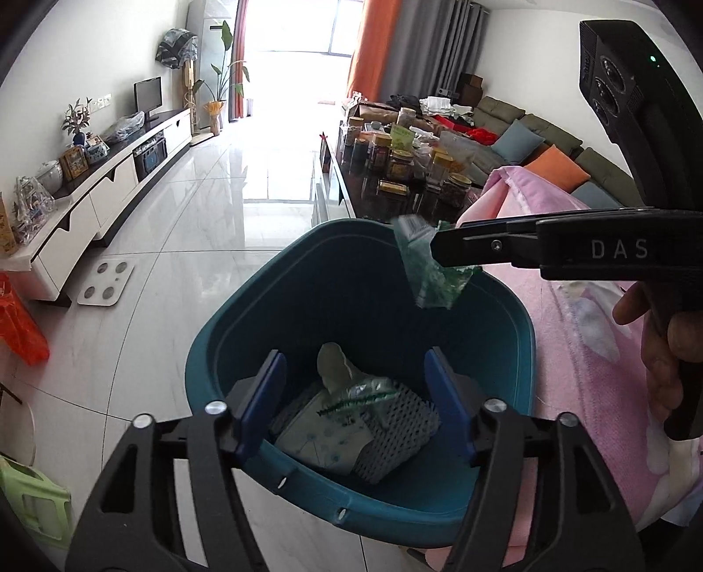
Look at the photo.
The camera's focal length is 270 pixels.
(1) the point at (392, 158) or the point at (373, 108) nearer to camera
Reply in plain English.
Solution: For the point at (392, 158) versus the point at (373, 108), closer to the camera is the point at (392, 158).
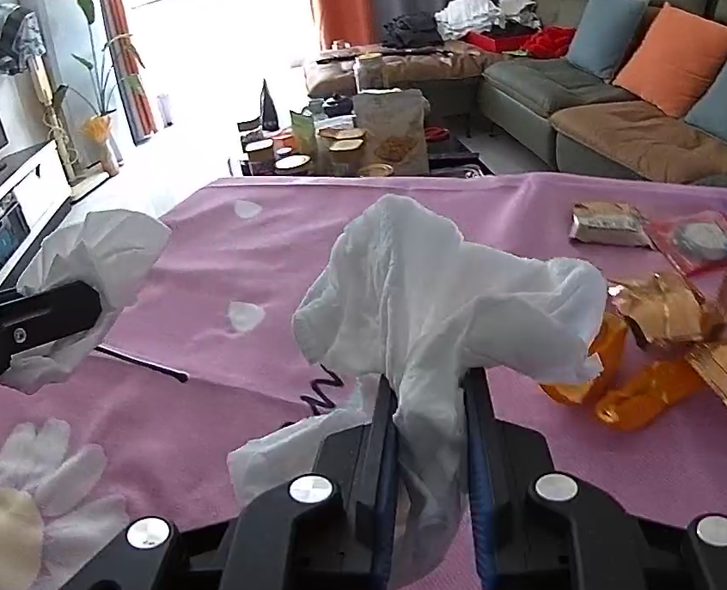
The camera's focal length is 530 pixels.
(2) the point at (24, 106) or the point at (241, 434) nearer to camera
Reply in plain English.
Solution: For the point at (24, 106) versus the point at (241, 434), closer to the camera is the point at (241, 434).
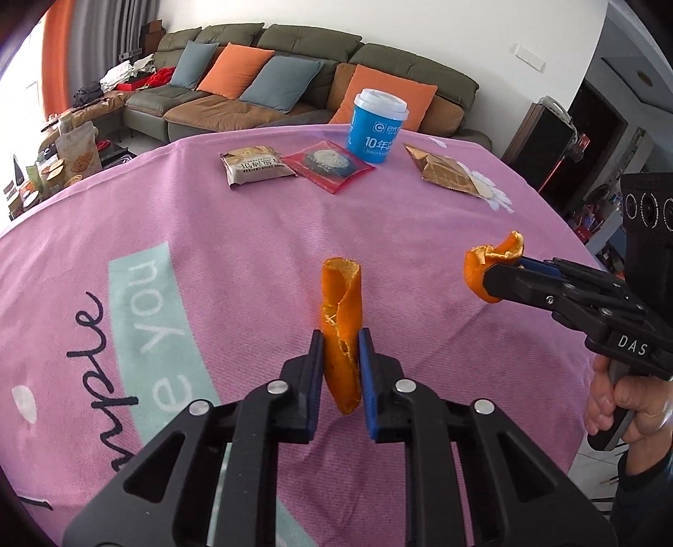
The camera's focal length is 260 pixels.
(3) the point at (308, 464) or the point at (303, 433) nearer to camera
Reply in plain English.
Solution: For the point at (308, 464) versus the point at (303, 433), closer to the camera is the point at (303, 433).
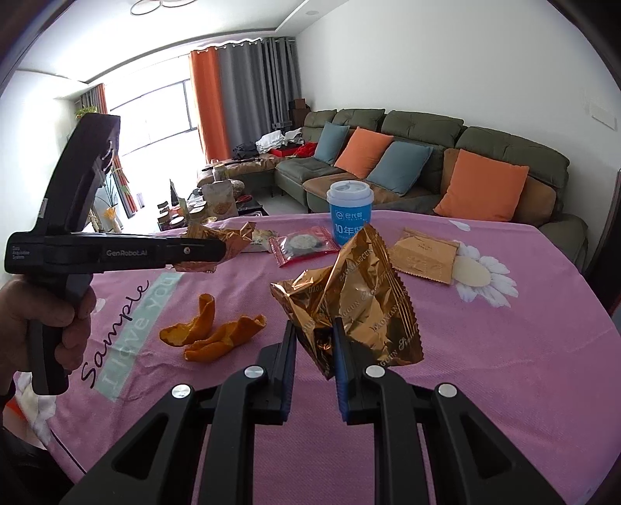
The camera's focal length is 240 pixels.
(4) the point at (181, 325) or the point at (254, 151) nearer to camera
Reply in plain English.
Solution: For the point at (181, 325) versus the point at (254, 151), closer to the camera is the point at (181, 325).
